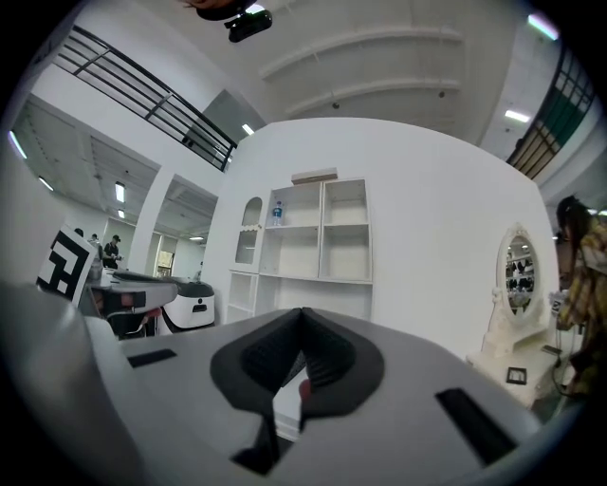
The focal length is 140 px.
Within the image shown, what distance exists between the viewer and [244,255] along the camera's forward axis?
0.991 m

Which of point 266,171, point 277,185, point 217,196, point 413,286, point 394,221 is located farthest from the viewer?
point 217,196

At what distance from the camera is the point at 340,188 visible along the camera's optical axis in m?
0.925

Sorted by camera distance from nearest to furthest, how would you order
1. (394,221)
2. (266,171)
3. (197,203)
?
(394,221), (266,171), (197,203)

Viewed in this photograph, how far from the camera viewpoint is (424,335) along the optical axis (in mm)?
617

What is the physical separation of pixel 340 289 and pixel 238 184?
1842 mm

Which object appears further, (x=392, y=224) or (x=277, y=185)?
(x=277, y=185)

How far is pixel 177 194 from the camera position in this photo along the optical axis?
2.026 meters

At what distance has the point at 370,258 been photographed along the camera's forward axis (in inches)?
26.96

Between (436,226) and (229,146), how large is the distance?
3.418 m

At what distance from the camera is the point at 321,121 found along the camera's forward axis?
4.925ft

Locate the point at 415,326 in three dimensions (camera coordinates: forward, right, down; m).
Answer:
(0.657, 0.674, 0.515)

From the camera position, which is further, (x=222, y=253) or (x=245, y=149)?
(x=245, y=149)

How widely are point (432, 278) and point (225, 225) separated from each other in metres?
2.096

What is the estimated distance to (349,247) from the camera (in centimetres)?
97.1

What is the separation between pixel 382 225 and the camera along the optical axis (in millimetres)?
900

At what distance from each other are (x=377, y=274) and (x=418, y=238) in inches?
14.13

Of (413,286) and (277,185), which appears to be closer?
(413,286)

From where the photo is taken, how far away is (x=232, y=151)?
243.5 cm

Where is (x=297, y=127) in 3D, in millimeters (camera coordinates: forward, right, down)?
(1658, -92, -1544)

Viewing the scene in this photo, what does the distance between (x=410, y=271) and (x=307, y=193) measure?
88.3 centimetres

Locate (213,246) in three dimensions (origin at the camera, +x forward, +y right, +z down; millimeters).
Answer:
(1688, -1176, 74)

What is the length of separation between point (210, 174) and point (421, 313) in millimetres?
2984
